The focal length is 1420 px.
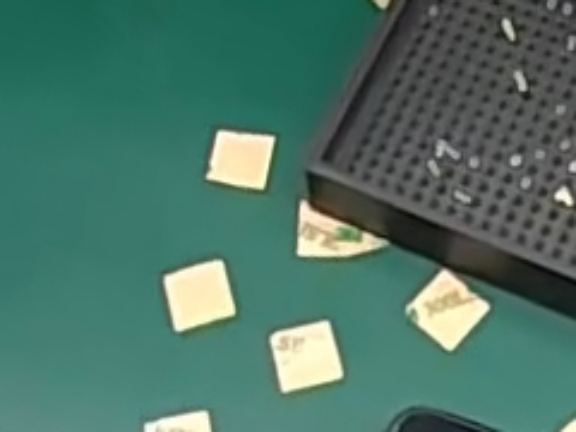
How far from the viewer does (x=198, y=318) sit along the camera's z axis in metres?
0.352

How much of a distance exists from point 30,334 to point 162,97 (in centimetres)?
7.2

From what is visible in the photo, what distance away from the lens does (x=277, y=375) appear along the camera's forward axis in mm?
342

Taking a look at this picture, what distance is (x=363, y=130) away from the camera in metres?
0.350

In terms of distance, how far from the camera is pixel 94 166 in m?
0.375

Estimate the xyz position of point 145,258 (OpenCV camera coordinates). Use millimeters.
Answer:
(-36, 10, 360)

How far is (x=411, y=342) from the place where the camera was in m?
0.342

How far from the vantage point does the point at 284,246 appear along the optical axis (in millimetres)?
357

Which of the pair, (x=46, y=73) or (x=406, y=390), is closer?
(x=406, y=390)

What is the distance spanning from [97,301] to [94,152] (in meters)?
0.042

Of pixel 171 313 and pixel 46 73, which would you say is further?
pixel 46 73

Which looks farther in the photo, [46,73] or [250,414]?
[46,73]

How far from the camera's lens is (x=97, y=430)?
1.123 feet

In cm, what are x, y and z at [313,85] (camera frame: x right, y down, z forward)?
(0.7, -3.4, 37.1)

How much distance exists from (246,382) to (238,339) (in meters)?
0.011

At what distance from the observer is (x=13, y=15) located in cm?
39.6

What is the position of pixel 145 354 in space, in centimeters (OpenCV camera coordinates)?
(-3.5, 3.4, 35.0)

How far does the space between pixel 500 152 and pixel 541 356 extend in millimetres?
51

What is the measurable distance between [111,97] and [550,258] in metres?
0.127

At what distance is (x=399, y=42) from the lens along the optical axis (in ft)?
1.183

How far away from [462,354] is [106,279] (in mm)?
91
